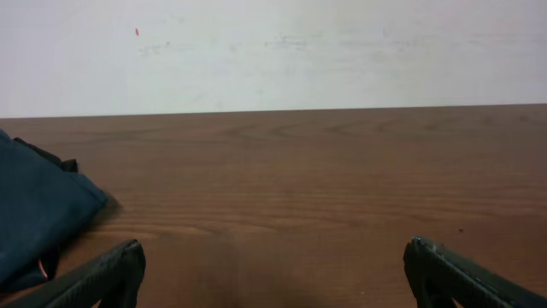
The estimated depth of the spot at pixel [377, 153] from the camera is 46.7 centimetres.
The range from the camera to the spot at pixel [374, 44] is 56.1 centimetres.
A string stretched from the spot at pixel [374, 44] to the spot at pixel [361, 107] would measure 13.5 centimetres.
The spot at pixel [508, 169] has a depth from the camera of 42.7 centimetres.
